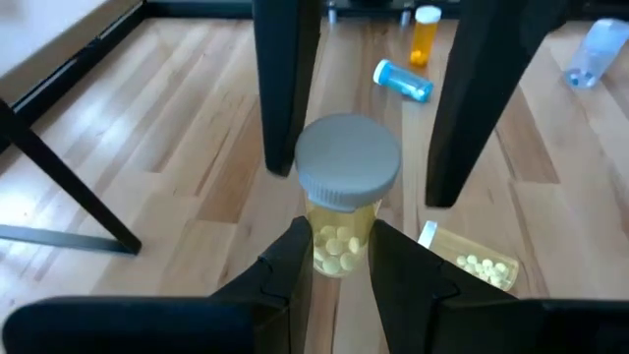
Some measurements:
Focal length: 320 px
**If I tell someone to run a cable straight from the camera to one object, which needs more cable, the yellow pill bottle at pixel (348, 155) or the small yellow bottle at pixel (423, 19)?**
The small yellow bottle

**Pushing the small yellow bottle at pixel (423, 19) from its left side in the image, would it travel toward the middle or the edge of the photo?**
The edge

